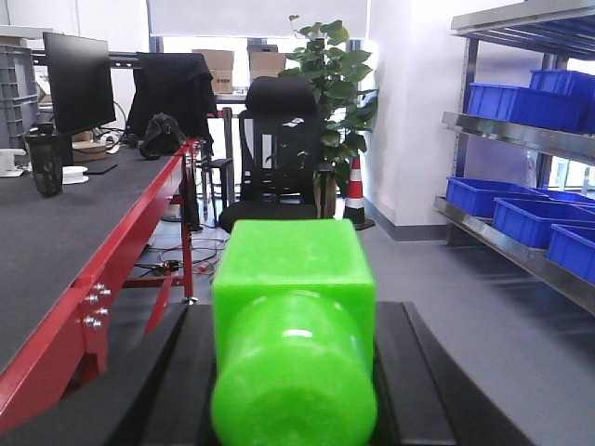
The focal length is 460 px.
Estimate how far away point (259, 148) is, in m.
2.504
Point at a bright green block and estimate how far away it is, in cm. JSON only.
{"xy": [294, 304], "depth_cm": 8.5}
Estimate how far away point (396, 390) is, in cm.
7.4
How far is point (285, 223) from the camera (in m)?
0.113
